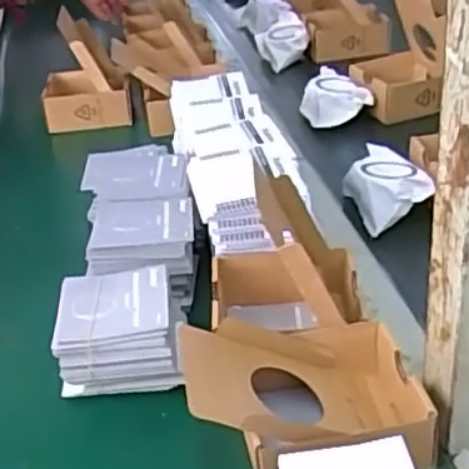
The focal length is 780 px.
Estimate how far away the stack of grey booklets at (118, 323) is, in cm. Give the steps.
Opposite edges: (55, 322), (185, 322)
Real size ≈ 10.0 cm
Size in the image = 185 - 55 = 130 px
Distance from the camera = focal length × real size / size in the image = 780 × 10.0 / 130 = 60.0 cm
